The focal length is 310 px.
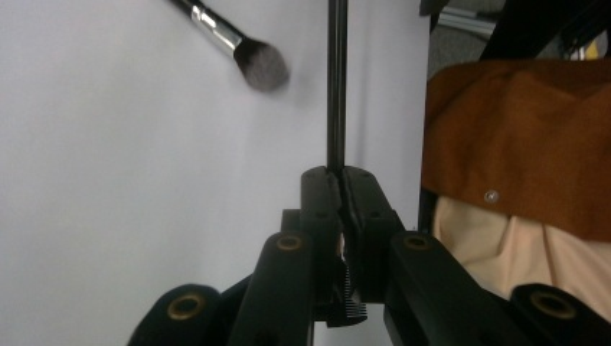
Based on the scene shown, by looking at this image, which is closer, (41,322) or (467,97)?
(41,322)

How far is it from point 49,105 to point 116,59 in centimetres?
5.6

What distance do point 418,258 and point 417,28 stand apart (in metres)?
0.27

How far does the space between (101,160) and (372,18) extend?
24.5cm

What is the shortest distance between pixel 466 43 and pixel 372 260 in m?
1.45

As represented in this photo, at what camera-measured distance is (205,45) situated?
0.813ft

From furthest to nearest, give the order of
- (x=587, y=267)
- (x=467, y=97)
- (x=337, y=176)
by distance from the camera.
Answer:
(x=467, y=97) > (x=587, y=267) > (x=337, y=176)

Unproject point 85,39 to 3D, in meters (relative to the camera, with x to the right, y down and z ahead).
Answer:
(-0.169, -0.102, 0.238)

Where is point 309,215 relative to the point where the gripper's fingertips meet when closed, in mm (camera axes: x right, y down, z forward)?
(-10, 5, -31)

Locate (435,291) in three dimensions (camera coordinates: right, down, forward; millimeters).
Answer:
(24, 22, 57)

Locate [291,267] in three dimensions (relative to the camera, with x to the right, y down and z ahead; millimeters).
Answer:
(-3, 20, 64)

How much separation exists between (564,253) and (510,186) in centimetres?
5.7

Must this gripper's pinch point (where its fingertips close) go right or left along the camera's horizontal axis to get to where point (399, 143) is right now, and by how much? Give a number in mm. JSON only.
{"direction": "right", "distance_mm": 61}

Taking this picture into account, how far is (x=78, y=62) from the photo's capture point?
231 mm

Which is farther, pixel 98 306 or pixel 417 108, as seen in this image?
pixel 417 108

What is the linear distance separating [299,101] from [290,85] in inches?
0.61

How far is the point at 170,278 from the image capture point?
188 mm

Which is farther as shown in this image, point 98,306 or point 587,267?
point 587,267

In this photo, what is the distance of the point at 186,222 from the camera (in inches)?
7.89

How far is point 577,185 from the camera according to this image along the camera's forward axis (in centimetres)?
23.0

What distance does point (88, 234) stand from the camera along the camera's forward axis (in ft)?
0.63

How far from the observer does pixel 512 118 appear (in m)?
0.27

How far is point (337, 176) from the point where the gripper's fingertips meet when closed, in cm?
0.7

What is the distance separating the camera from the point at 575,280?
20.9cm

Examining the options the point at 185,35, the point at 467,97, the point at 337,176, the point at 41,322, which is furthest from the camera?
the point at 467,97

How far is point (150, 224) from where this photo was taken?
19.8cm

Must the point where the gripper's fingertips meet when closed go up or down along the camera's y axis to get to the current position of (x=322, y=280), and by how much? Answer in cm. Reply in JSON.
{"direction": "down", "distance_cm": 2.1}
